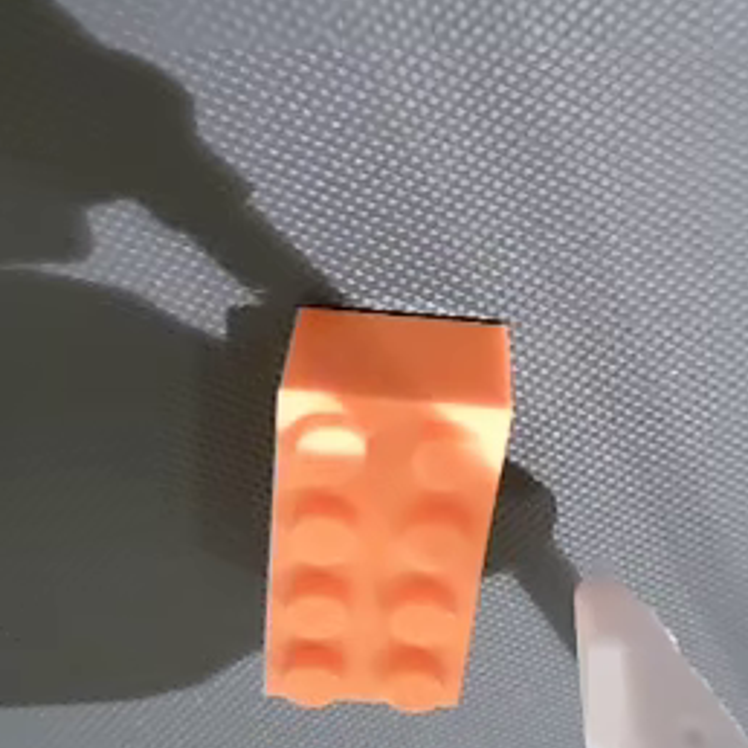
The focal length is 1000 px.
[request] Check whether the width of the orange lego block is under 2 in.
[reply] Yes.
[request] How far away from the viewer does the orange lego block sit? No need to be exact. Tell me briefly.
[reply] Close to 4 in.
